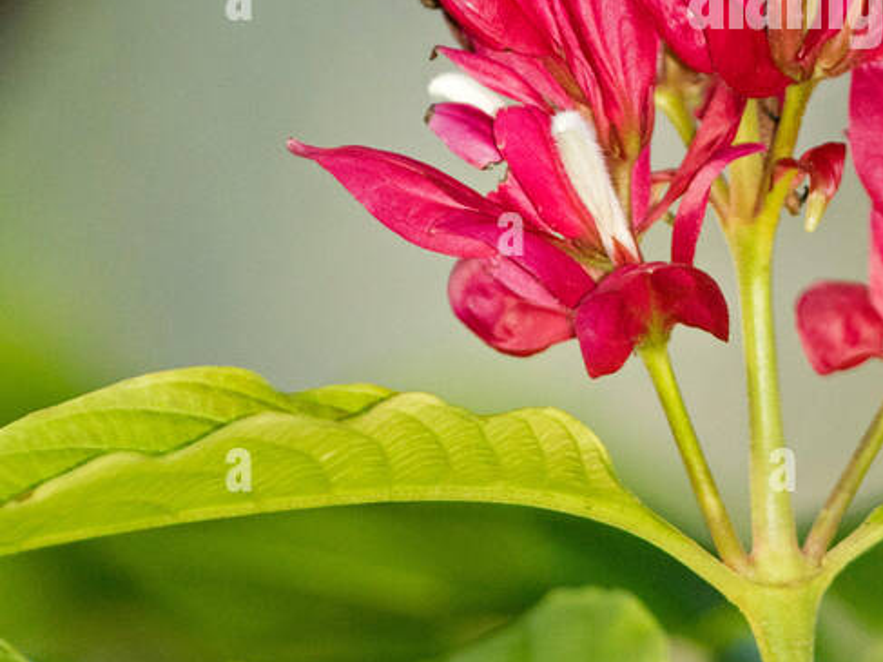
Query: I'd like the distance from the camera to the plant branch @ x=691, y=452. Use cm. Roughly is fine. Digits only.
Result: 33
